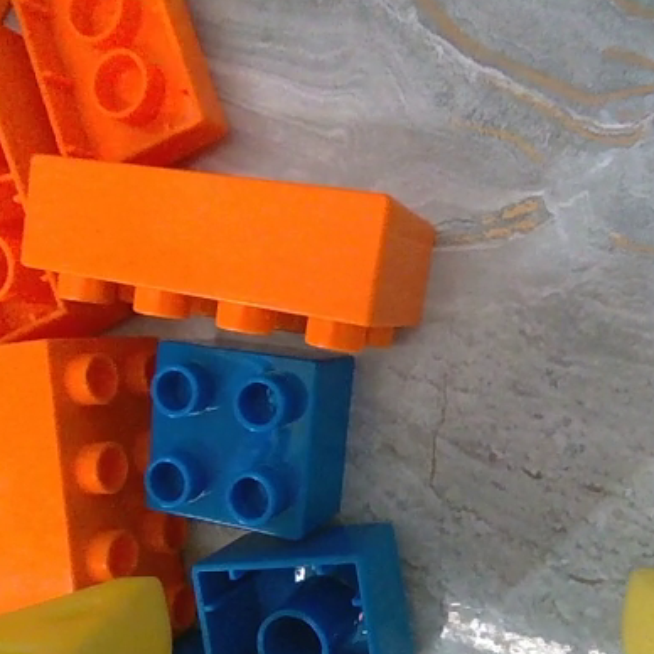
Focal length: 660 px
The vertical direction in the picture that takes the orange brick at (268, 255) to the blue brick at (305, 621) is down.
Decreasing the gripper's distance from the orange brick at (268, 255) requires a lateral move to the left.
